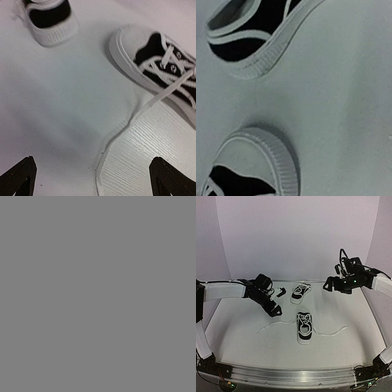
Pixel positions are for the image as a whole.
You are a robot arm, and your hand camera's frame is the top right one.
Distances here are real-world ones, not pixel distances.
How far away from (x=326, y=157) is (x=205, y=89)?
0.588 feet

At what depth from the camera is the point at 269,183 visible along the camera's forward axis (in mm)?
305

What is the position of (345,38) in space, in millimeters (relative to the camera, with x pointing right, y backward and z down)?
(57, -358, -66)

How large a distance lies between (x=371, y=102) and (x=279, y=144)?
0.339 ft

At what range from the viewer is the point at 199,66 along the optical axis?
1.374 ft

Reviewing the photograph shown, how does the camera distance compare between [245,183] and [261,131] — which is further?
[261,131]

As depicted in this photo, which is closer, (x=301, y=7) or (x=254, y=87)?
(x=301, y=7)

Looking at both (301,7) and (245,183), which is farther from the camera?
(301,7)

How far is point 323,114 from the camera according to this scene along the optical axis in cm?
34.4

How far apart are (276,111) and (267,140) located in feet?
0.157

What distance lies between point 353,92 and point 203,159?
0.194 meters

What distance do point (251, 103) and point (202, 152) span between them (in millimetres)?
87

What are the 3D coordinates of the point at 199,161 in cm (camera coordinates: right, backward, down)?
(-11.5, -38.2, 7.7)

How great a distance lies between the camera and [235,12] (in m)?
0.323

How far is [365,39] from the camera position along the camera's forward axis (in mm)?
349

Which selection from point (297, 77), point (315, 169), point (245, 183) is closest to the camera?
point (245, 183)

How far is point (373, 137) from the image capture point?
320mm

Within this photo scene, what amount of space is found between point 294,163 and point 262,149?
0.044 meters

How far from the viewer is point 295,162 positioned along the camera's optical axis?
34.2 centimetres

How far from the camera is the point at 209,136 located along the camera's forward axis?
0.386 meters

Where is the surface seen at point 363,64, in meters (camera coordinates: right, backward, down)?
(0.075, -0.343, -0.036)

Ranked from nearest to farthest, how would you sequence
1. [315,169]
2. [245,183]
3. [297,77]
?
[245,183]
[315,169]
[297,77]

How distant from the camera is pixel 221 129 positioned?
1.255ft
